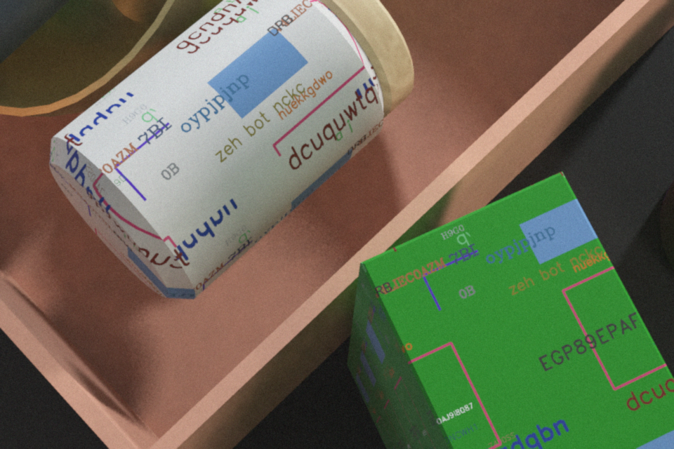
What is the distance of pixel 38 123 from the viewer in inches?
19.36

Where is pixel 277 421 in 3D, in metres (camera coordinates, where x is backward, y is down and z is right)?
(-0.463, 0.082, -0.025)

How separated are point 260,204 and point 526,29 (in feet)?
0.670

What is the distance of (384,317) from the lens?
0.919ft

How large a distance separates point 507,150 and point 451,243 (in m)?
0.129

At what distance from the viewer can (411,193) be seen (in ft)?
1.591

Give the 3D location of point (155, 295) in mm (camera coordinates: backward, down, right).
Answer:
(-473, 30, -77)

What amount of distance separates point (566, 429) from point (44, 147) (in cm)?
29.9

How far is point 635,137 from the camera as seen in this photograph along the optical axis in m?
0.496

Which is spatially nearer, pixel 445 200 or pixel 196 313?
pixel 445 200

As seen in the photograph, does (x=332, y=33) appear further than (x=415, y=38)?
No

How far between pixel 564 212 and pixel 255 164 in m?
0.107

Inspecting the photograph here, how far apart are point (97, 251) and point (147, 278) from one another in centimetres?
11.3

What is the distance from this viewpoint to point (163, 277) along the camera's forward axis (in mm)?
348

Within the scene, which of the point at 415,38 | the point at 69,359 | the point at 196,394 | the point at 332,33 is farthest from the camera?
the point at 415,38

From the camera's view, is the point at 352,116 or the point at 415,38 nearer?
the point at 352,116

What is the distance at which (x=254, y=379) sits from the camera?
0.355 metres

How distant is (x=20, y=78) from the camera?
46.2 centimetres

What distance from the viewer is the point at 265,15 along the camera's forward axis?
35.7 centimetres

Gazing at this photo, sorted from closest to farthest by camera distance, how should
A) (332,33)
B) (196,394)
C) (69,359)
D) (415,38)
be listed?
(332,33), (69,359), (196,394), (415,38)

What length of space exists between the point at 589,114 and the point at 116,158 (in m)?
0.244

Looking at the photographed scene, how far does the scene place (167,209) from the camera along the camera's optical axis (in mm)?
336

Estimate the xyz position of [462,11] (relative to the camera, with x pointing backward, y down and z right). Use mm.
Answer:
(-507, -97, 57)
